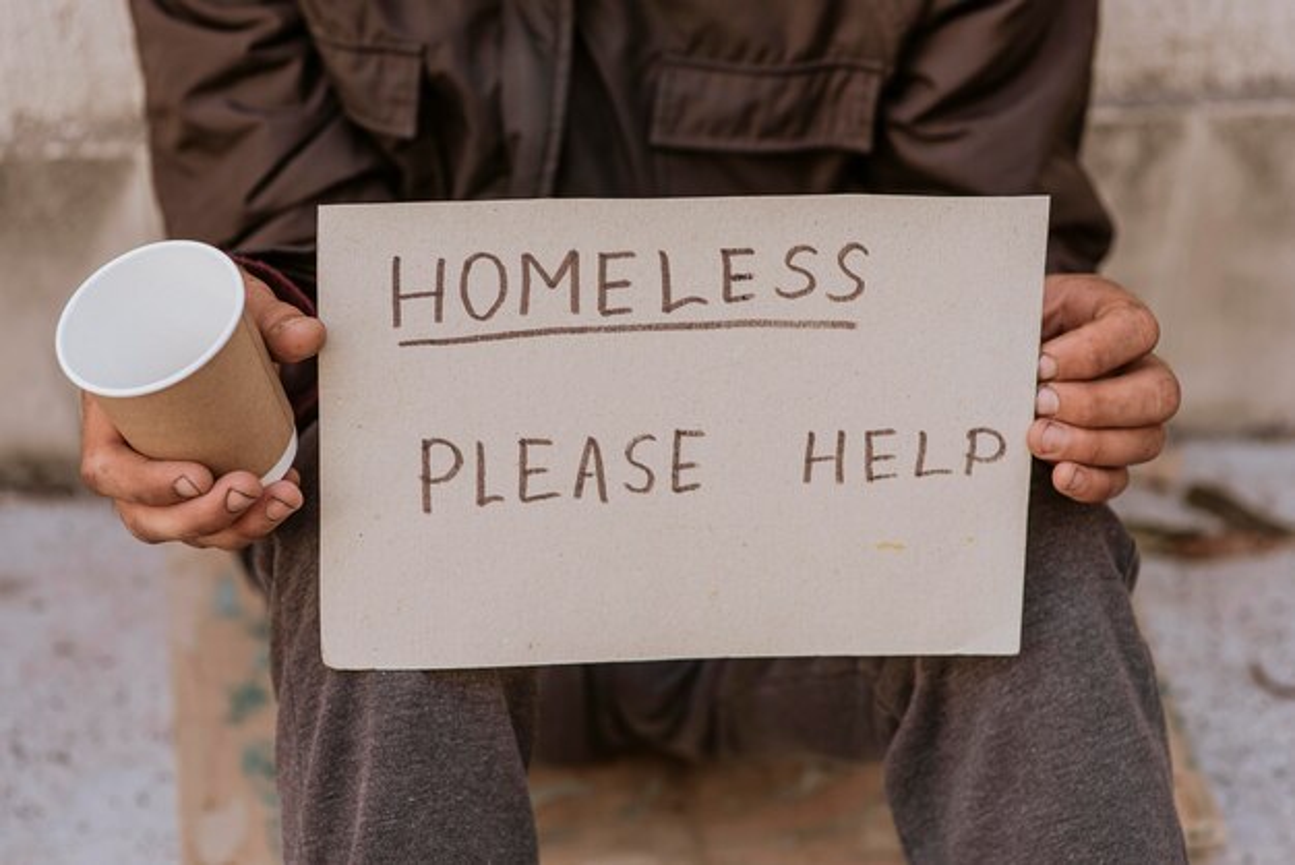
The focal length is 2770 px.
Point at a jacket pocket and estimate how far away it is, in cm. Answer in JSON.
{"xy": [766, 106], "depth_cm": 135.8}
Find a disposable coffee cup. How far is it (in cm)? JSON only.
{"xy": [178, 361], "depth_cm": 111.3}
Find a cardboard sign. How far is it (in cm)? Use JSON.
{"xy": [673, 427], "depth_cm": 113.9}
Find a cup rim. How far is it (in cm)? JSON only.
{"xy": [185, 369], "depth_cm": 105.7}
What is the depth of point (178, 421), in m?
1.07
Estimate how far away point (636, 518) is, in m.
1.15
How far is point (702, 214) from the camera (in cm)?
112.6
